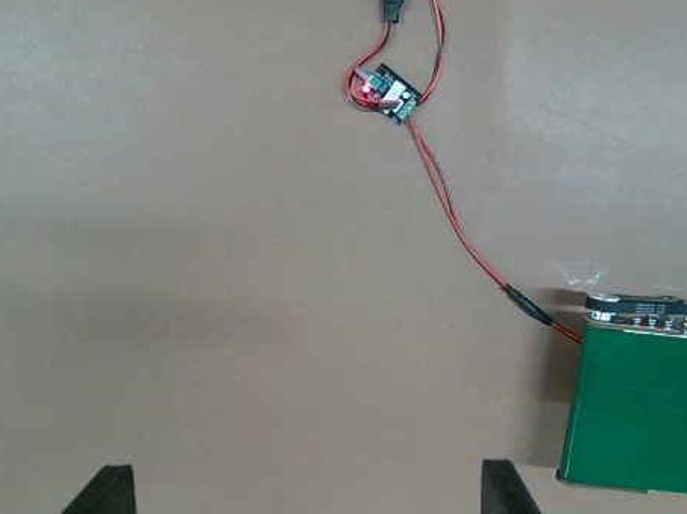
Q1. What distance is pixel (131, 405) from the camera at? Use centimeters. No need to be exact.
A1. 61

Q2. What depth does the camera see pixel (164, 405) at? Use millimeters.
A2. 608

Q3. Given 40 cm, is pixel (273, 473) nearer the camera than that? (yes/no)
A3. no

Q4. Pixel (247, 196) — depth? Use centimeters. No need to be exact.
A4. 57

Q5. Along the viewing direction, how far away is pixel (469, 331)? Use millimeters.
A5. 589

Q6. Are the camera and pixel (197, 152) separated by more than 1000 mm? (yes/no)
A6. no

